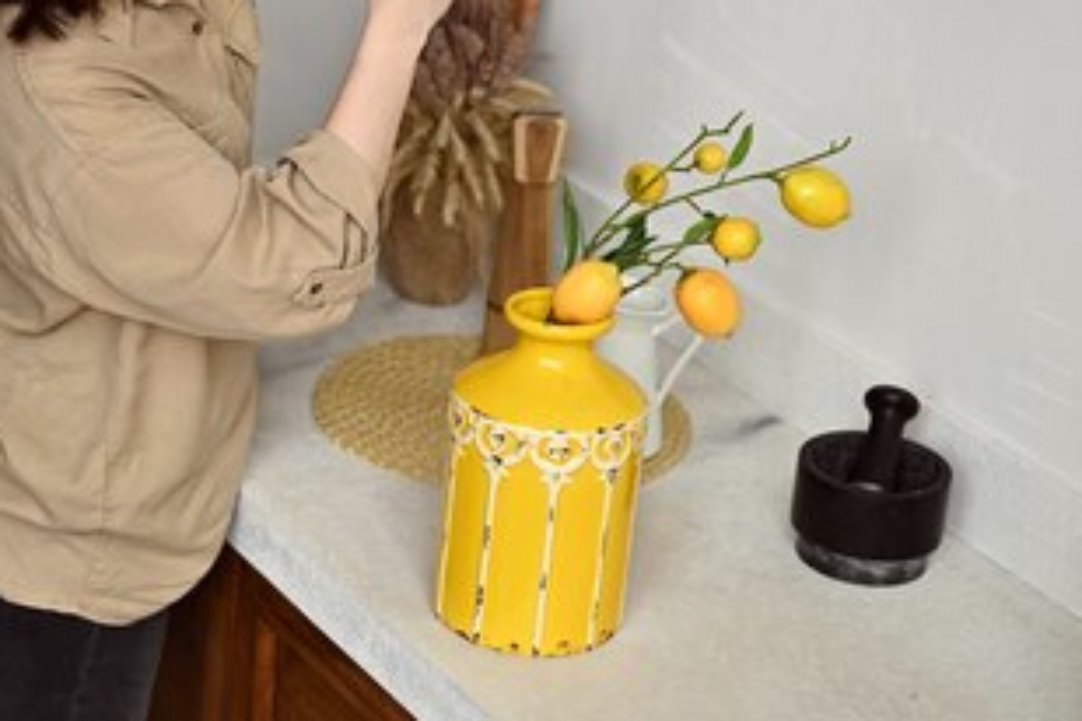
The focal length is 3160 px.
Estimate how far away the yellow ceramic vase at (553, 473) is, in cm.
211.7
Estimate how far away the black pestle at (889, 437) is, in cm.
223.6
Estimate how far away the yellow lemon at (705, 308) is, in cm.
215.0
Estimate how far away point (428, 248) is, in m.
2.645
